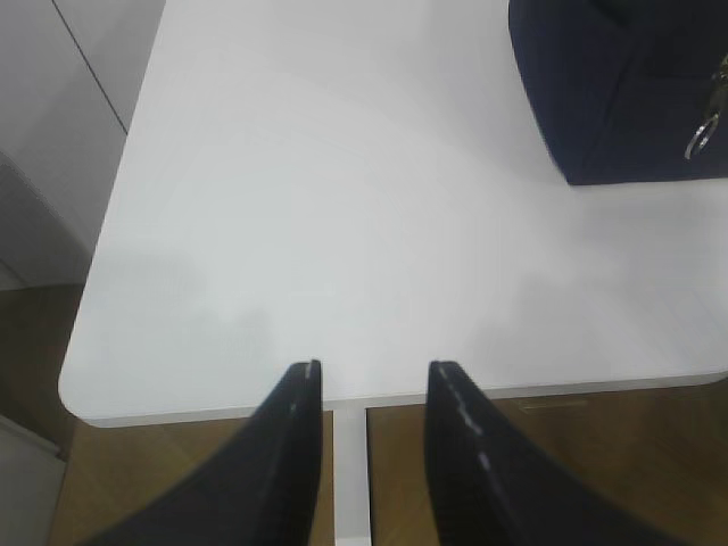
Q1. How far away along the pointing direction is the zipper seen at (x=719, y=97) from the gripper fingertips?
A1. Still 10.2 inches.

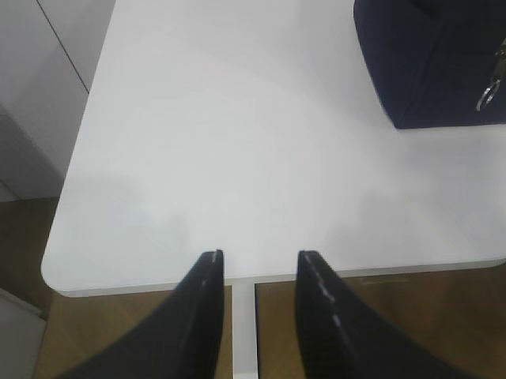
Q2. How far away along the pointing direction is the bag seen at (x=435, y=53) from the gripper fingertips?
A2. Still 9.7 inches.

